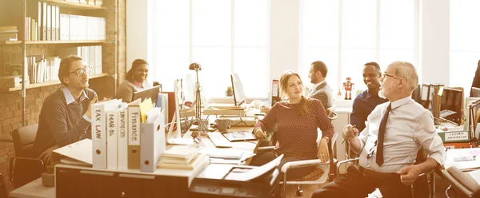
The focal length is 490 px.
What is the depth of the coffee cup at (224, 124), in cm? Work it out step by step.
Opposite edges: (216, 122), (231, 122)
True size: about 13.7 cm
Size in pixels = 231 - 216 = 15 px
Depth = focal length * true size / size in pixels = 490 * 13.7 / 15 = 447.5 cm
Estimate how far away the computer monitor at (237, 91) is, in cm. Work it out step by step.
Opposite edges: (235, 73), (241, 105)
True size: about 36.4 cm
Size in pixels = sqrt((241 - 235)^2 + (105 - 73)^2) = 33 px
Depth = focal length * true size / size in pixels = 490 * 36.4 / 33 = 540.5 cm
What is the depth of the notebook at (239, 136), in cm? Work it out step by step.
Opposite edges: (224, 136), (253, 135)
True size: about 24.0 cm
Size in pixels = sqrt((253 - 224)^2 + (136 - 135)^2) = 29 px
Depth = focal length * true size / size in pixels = 490 * 24.0 / 29 = 405.5 cm
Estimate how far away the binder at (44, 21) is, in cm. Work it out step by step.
Opposite edges: (44, 1), (44, 40)
True size: about 38.5 cm
Size in pixels = 40 - 1 = 39 px
Depth = focal length * true size / size in pixels = 490 * 38.5 / 39 = 483.7 cm
